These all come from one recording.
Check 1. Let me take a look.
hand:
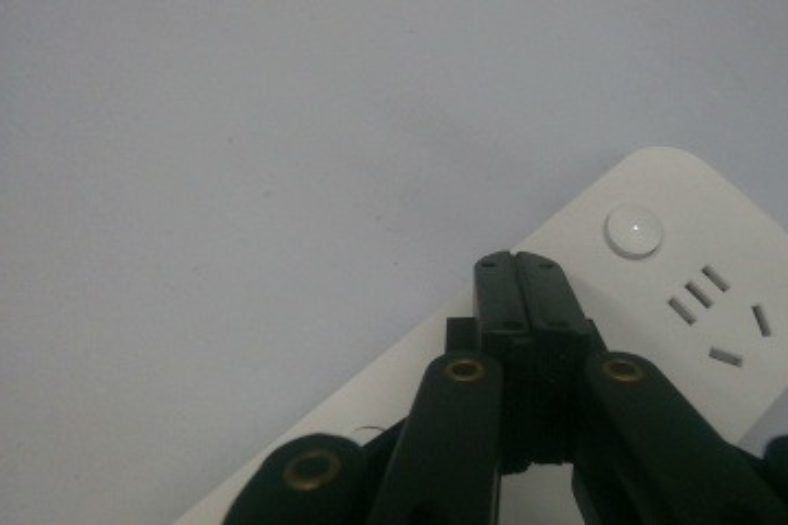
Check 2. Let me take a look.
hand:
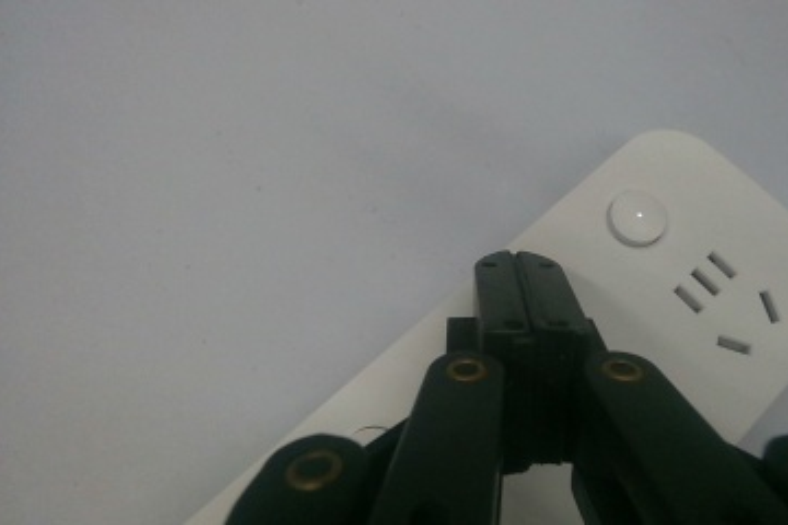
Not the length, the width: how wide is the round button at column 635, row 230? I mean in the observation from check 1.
0.015 meters
